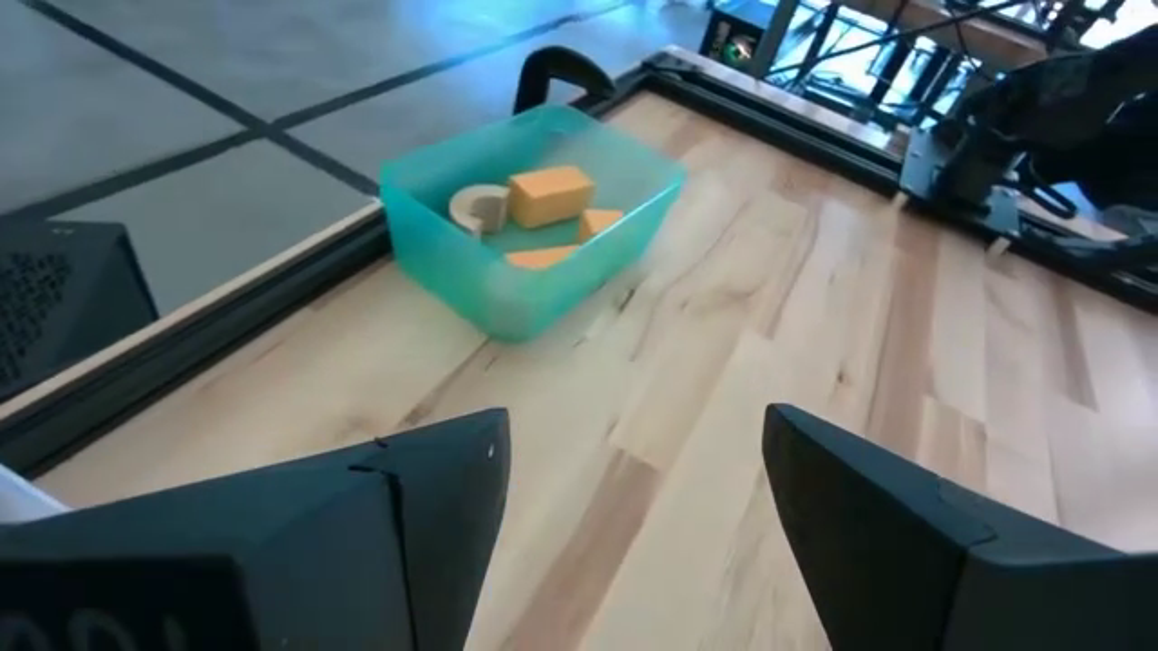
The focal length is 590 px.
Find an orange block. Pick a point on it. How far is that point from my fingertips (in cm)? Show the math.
Where the fingertips would meet: at (639, 434), depth ≈ 11.0 cm
Orange block: at (552, 190), depth ≈ 43.2 cm
Forward = object depth − fingertip depth = 43.2 − 11.0 = 32.2 cm
Right of the fingertips ≈ -3.4 cm
Down from the fingertips ≈ -12.3 cm
Distance = √(forward² + right² + down²) = √(32.2² + (-3.4)² + (-12.3)²) = 34.6 cm
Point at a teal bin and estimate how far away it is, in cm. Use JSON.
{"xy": [512, 299], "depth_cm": 32.2}
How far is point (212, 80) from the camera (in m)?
2.052
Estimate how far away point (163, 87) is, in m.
1.957
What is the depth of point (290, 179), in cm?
176.0
